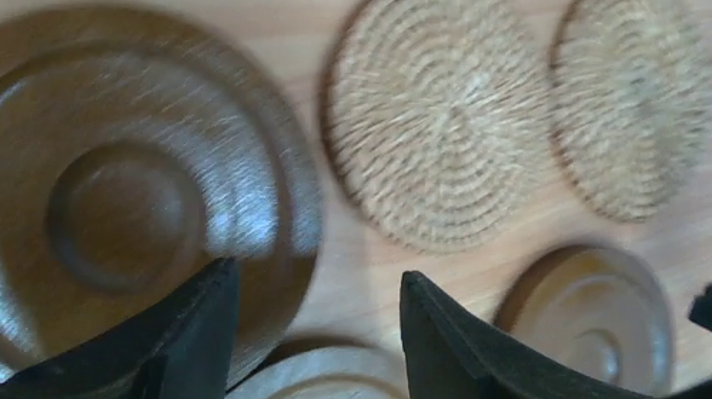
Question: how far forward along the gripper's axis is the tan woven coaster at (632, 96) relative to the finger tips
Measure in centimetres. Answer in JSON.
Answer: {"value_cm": 11.1}

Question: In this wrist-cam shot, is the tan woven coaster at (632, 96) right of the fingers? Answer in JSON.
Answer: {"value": true}

